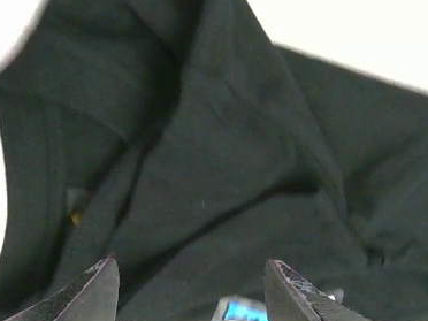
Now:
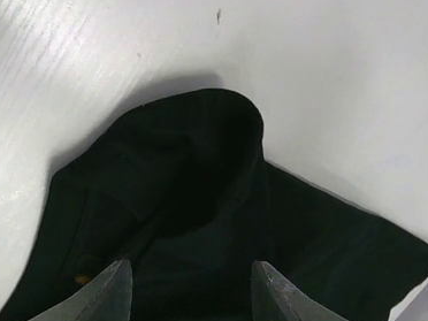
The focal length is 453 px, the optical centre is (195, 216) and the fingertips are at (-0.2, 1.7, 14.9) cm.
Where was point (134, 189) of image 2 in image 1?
[98, 94]
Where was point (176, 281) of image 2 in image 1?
[205, 219]
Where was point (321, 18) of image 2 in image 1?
out of view
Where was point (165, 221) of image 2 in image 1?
[152, 138]
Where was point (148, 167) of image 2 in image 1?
[104, 60]
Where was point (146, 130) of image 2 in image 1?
[80, 13]
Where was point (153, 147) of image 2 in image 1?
[99, 32]
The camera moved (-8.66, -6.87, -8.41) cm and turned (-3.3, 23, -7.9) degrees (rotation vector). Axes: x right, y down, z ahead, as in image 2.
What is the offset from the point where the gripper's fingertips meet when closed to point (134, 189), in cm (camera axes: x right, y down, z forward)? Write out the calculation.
Same point in image 1: (98, 94)
Lens distortion: small
With the camera's turn undone = (98, 94) rotated by (3.3, -23, 7.9) degrees = (-102, 10)
Disparity in x = -102 - 134 = -236 px
Pixels from centre = -102 - 195 = -297 px
Depth = (focal length × move right - pixels from centre × move ahead) / disparity = (453 × (-8.66) - (-297) × (-8.41)) / (-236) = (-3922.98 - 2497.77) / (-236) = -6420.75 / (-236) = 27.2 cm
Right of the camera = (x - centre x) × depth / focal length = (134 - 195) × 27.2 / 453 = -3.7 cm
Down from the camera = (y - centre y) × depth / focal length = (189 - 216) × 27.2 / 453 = -1.6 cm
From the fingertips = (right, down, depth) - fingertips = (-3.7, -1.6, 27.2) - (-0.2, 1.7, 14.9) = (-3.5, -3.3, 12.3) cm
Between the fingers? no
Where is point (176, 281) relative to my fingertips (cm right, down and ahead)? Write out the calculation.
Same point in image 1: (205, 219)
Lens distortion: small
With the camera's turn undone = (205, 219) rotated by (3.3, -23, 7.9) degrees = (16, 180)
Disparity in x = 16 - 176 = -160 px
Pixels from centre = 16 - 195 = -179 px
Depth = (focal length × move right - pixels from centre × move ahead) / disparity = (453 × (-8.66) - (-179) × (-8.41)) / (-160) = (-3922.98 - 1505.39) / (-160) = -5428.37 / (-160) = 33.9 cm
Right of the camera = (x - centre x) × depth / focal length = (176 - 195) × 33.9 / 453 = -1.4 cm
Down from the camera = (y - centre y) × depth / focal length = (281 - 216) × 33.9 / 453 = 4.9 cm
From the fingertips = (right, down, depth) - fingertips = (-1.4, 4.9, 33.9) - (-0.2, 1.7, 14.9) = (-1.2, 3.2, 19.0) cm
Between the fingers? no
